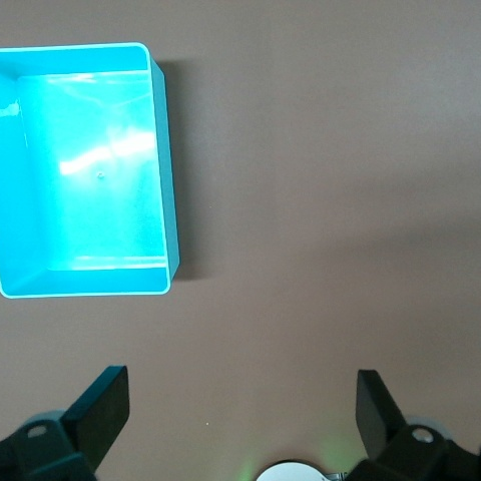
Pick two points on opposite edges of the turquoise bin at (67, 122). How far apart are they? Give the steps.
Real size ≈ 32.6 cm
Edge pixels: (57, 47), (78, 295)
Size in the image = √((78 − 57)² + (295 − 47)²) = 249 px
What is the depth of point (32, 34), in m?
0.56
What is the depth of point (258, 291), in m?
0.64
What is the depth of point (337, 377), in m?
0.67
